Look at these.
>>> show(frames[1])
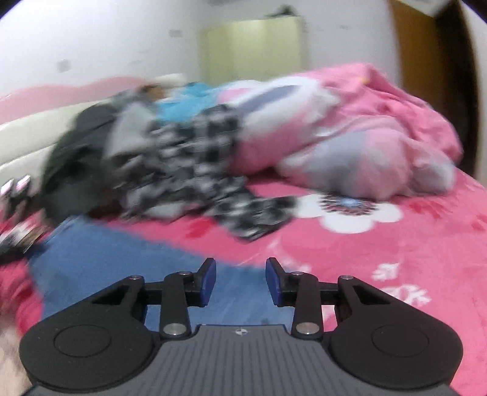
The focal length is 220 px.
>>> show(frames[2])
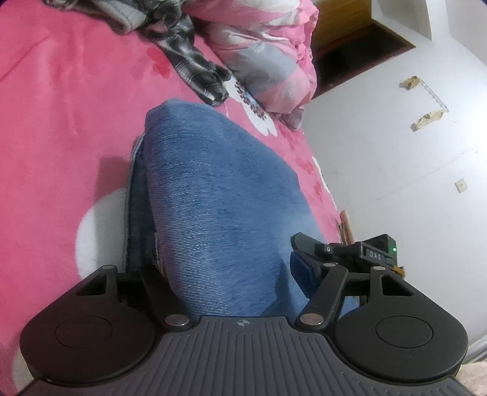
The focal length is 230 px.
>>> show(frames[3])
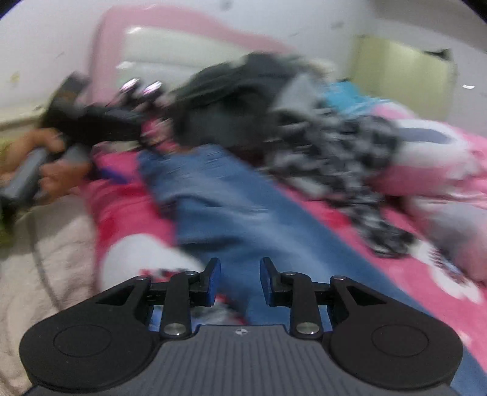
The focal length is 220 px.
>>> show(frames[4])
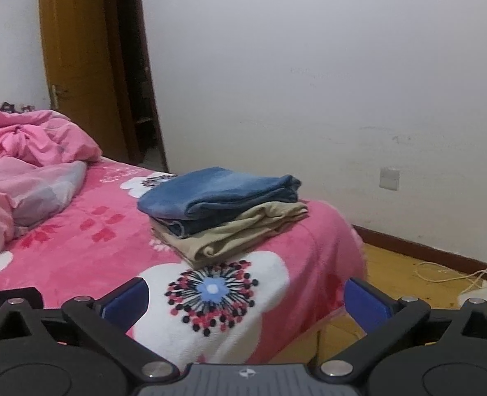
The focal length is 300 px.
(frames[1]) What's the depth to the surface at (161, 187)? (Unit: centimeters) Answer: ~45.2 centimetres.
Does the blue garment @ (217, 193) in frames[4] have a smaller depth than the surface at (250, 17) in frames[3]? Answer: Yes.
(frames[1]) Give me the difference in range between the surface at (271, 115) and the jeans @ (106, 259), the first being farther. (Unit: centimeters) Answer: ~23.9 centimetres.
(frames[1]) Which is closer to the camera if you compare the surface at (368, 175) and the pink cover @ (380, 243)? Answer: The pink cover @ (380, 243).
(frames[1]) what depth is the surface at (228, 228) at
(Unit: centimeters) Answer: ~38.9 centimetres.
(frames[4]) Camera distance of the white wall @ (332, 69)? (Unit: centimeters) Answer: ~112.2 centimetres.
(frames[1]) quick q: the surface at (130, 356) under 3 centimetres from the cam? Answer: No.
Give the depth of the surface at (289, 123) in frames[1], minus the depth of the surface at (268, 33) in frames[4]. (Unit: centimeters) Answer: -74.1 centimetres.
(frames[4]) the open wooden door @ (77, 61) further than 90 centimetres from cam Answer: Yes.
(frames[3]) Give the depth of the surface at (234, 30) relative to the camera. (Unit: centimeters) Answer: ~103.3 centimetres.
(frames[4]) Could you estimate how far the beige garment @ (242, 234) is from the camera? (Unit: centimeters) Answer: ~46.7 centimetres.
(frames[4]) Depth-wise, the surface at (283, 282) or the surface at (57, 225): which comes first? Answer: The surface at (283, 282).
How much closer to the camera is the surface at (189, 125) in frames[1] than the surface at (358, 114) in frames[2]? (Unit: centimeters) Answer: 122.1 centimetres.
